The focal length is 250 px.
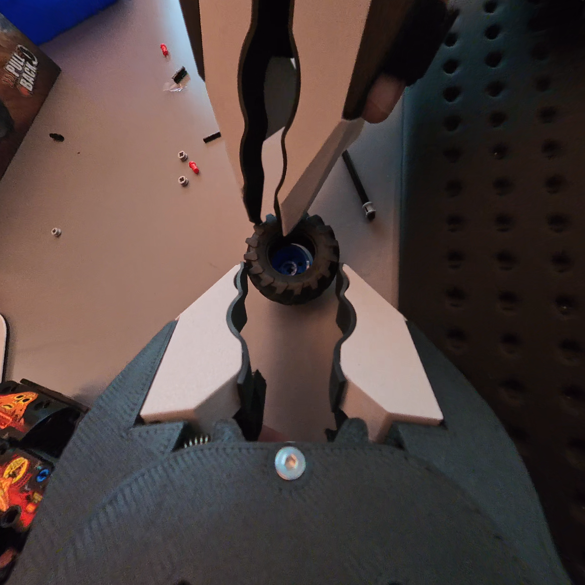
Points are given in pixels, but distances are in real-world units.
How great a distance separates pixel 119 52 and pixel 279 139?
0.245 meters

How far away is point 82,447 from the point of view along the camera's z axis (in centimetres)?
5.5

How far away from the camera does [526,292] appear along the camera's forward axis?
124mm

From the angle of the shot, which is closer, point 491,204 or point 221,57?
point 221,57

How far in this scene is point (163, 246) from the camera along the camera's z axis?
0.693 feet

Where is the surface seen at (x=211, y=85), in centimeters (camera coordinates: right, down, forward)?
(-3.5, -8.8, 10.5)

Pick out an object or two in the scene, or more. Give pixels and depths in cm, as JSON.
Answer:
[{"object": "wheel", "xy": [291, 262], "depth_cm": 15.7}]

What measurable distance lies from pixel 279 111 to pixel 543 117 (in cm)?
14.9

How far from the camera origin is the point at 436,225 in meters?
0.142

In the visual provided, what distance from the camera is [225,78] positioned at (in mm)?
100

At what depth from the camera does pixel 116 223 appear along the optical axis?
22.9 centimetres

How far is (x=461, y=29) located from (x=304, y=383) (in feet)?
0.832

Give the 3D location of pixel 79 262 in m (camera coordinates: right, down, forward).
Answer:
(-0.200, -0.028, 0.231)

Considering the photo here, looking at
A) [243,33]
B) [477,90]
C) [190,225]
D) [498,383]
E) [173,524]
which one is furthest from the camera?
[190,225]

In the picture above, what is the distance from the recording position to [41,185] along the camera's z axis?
0.870 feet

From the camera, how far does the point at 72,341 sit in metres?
0.214

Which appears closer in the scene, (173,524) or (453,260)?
(173,524)

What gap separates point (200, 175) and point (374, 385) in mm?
223
